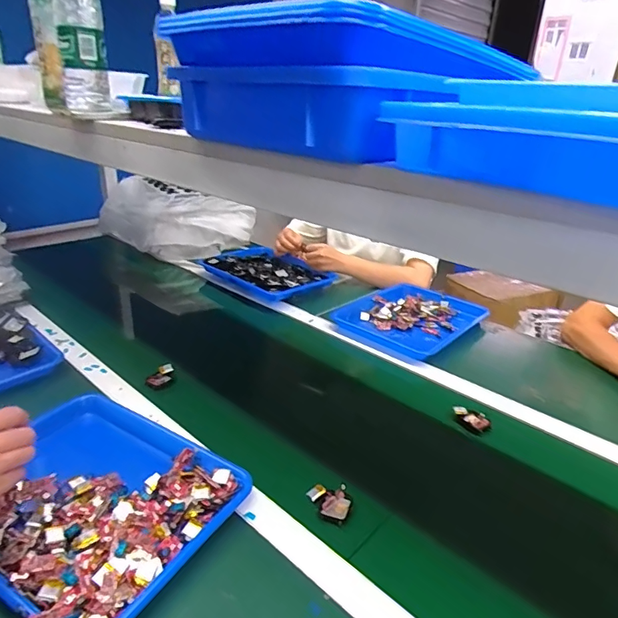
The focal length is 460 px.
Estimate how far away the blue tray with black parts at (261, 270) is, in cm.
125.4
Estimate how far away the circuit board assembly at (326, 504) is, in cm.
57.1
